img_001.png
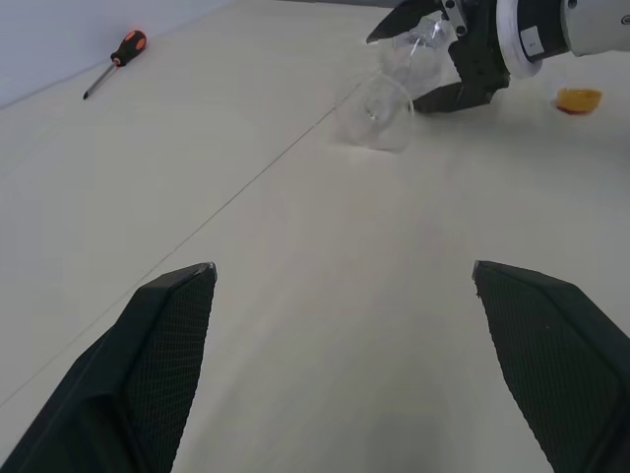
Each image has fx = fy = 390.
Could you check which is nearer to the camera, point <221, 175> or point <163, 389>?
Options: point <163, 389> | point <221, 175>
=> point <163, 389>
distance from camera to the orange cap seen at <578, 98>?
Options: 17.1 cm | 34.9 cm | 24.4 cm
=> 34.9 cm
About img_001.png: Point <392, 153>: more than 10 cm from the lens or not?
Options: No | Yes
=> Yes
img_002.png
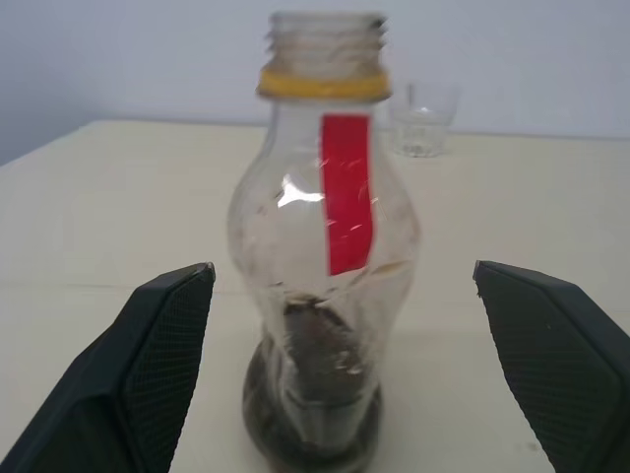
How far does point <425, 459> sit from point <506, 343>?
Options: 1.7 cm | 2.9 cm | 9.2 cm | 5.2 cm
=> 9.2 cm
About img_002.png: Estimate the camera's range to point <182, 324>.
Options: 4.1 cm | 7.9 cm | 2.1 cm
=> 7.9 cm
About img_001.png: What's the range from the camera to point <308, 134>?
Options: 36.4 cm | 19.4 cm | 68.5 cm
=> 36.4 cm
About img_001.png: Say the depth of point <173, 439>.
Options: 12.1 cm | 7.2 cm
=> 7.2 cm
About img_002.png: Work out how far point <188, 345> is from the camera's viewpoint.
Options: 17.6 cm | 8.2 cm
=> 8.2 cm
